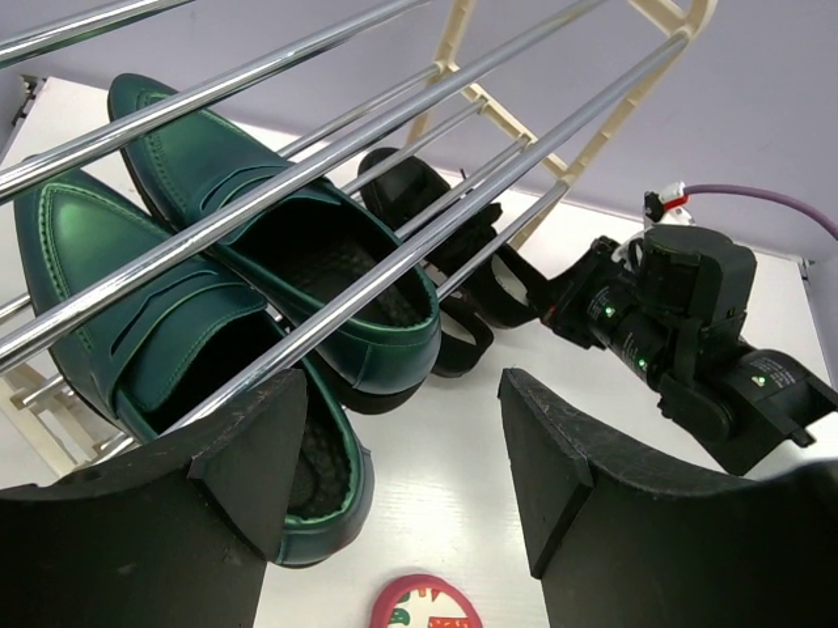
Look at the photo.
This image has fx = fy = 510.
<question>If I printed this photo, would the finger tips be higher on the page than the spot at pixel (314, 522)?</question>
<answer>yes</answer>
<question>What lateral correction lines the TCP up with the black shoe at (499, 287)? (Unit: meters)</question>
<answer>0.087 m right</answer>
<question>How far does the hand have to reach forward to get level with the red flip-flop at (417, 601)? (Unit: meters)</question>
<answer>0.010 m</answer>
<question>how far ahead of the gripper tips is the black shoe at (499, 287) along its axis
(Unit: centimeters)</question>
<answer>28.5 cm</answer>
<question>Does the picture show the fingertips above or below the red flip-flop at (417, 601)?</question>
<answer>above</answer>
